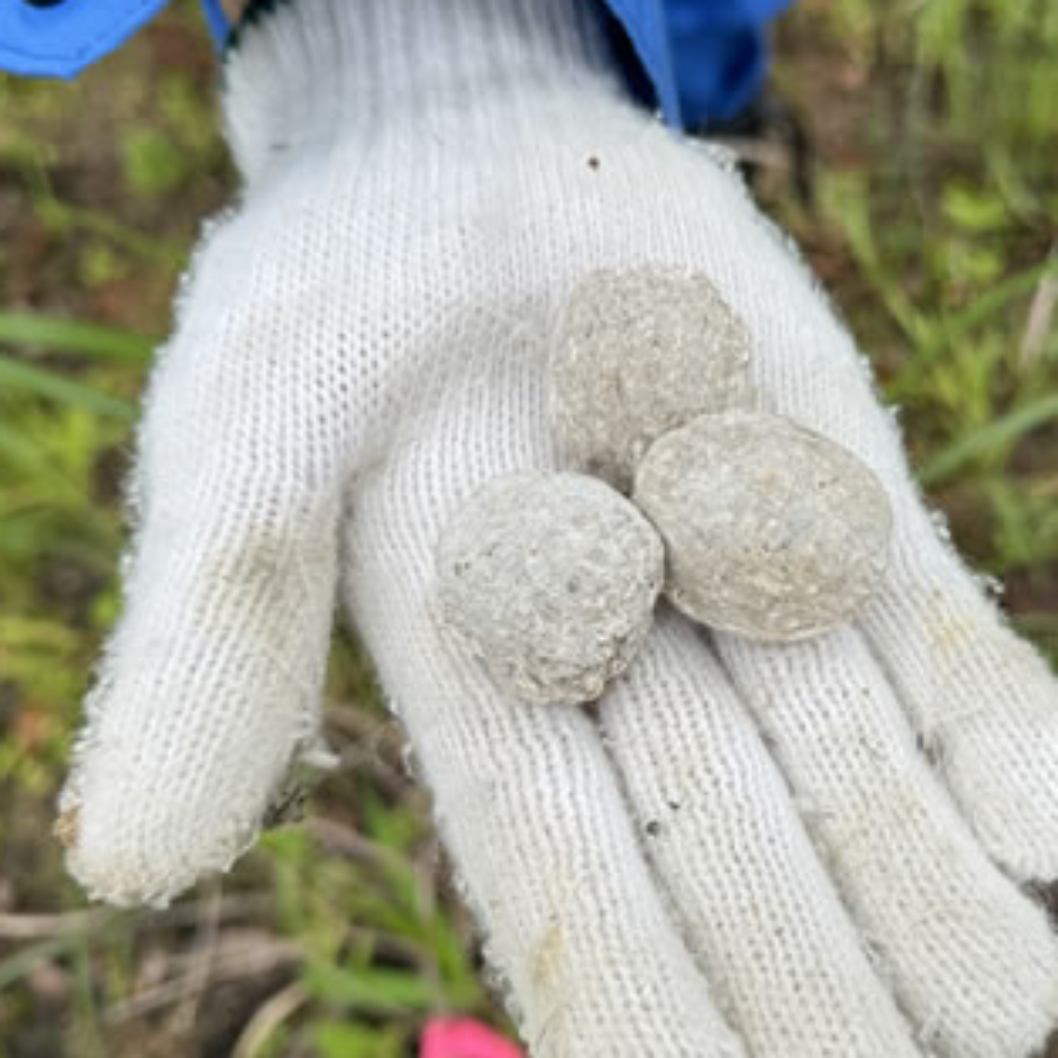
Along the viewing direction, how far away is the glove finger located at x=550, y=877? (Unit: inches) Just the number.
11.2
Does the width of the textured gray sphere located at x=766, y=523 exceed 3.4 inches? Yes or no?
No
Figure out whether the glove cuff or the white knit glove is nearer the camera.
white knit glove
